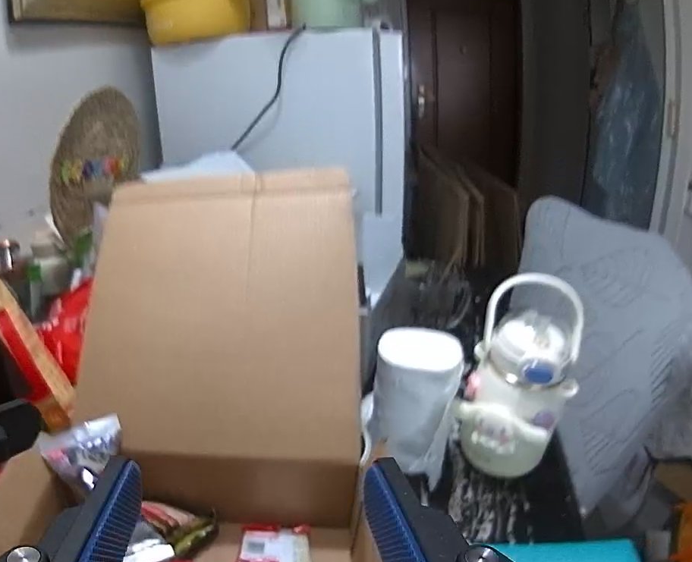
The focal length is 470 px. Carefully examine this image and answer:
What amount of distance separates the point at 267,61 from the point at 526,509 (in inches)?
33.23

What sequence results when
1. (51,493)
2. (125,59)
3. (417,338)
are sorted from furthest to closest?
(125,59)
(417,338)
(51,493)

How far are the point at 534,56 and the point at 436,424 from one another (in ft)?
11.66

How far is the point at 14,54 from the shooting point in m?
0.54

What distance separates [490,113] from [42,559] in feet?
12.69

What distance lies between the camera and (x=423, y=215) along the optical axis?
132.3 cm

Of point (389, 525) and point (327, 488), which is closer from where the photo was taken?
point (389, 525)

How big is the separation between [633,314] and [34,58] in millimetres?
955

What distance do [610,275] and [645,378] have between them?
0.20 meters

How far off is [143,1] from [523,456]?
1.00m

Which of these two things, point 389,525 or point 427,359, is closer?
point 389,525

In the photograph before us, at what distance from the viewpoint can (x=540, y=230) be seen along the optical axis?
2.411ft

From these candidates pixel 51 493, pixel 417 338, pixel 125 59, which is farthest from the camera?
pixel 125 59

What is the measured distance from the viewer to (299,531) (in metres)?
0.34

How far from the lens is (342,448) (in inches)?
12.69

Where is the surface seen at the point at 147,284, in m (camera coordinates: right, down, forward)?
(-0.165, 0.000, 0.368)

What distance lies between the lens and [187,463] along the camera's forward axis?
0.32m

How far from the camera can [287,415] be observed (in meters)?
0.33

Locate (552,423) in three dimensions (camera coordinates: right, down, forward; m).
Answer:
(0.193, 0.121, 0.385)

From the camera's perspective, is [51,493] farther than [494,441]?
No

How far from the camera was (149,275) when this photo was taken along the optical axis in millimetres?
371

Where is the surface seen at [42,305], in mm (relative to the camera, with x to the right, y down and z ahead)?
(-426, 25, 562)

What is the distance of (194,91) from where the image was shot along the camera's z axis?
867 millimetres
